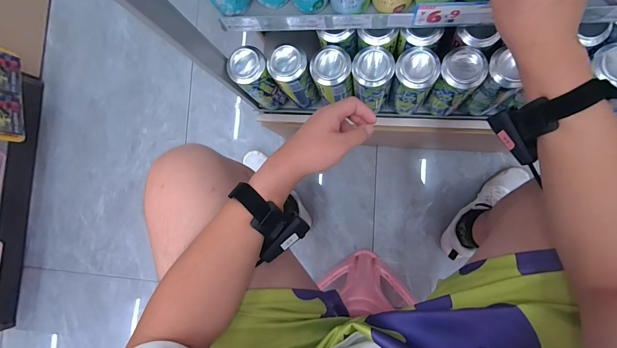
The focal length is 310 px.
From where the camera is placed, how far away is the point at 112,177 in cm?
118.7

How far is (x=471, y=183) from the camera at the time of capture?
2.852ft

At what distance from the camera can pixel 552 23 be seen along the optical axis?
28.2 cm

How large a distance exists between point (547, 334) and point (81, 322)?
1.53 m

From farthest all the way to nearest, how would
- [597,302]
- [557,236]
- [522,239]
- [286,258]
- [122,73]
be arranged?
1. [122,73]
2. [286,258]
3. [522,239]
4. [557,236]
5. [597,302]

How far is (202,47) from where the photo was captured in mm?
469

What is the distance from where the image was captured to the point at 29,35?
1.34 m

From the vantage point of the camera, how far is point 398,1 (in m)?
0.40

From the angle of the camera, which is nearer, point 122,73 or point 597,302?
point 597,302

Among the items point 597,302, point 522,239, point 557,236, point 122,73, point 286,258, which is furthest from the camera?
point 122,73

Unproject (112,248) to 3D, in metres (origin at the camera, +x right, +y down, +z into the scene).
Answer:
(-0.724, 0.276, 1.173)

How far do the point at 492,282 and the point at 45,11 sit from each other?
6.108ft

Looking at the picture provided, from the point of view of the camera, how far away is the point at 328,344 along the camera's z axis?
0.41 m

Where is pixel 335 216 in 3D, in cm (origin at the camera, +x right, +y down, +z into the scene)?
(8.3, 12.8, 93.5)

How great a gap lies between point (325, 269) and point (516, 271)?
62.1 centimetres

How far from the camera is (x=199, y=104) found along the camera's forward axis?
1.07 meters

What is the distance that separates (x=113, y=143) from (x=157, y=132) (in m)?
0.20

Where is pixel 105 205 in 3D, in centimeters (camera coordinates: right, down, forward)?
(-76.6, 11.9, 119.9)

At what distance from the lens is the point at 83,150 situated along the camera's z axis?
123.8 cm

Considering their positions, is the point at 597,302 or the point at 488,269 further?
the point at 488,269

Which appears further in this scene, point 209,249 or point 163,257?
point 163,257

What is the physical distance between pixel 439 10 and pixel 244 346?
0.51 m

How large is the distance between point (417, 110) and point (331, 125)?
0.30 m
